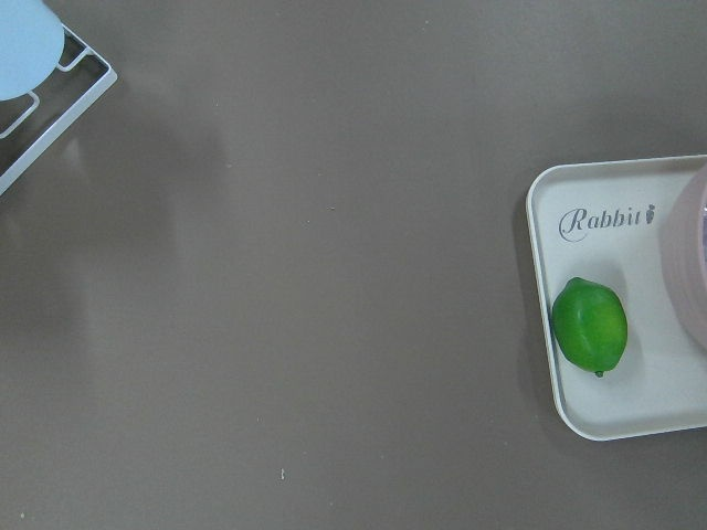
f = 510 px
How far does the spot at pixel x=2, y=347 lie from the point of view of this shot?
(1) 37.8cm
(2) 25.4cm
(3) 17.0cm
(1) 37.8cm
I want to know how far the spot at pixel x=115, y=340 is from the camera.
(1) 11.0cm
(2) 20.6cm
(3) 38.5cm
(3) 38.5cm
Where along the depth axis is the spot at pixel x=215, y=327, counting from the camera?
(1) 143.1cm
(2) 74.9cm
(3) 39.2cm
(3) 39.2cm
